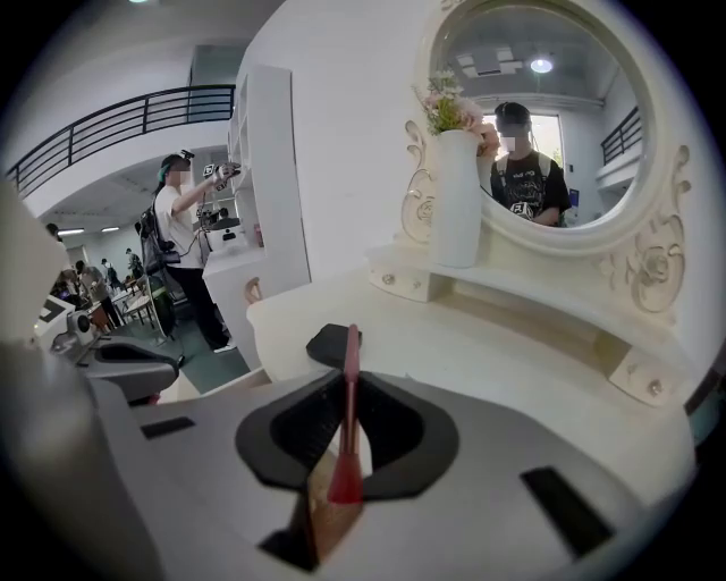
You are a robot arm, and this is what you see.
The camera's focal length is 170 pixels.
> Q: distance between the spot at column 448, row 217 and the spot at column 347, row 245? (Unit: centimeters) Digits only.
47.8
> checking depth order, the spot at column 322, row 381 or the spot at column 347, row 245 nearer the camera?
spot at column 322, row 381
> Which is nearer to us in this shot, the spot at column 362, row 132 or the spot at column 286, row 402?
spot at column 286, row 402
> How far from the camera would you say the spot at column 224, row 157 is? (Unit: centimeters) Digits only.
208.8
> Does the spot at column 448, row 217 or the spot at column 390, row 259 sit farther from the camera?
spot at column 390, row 259
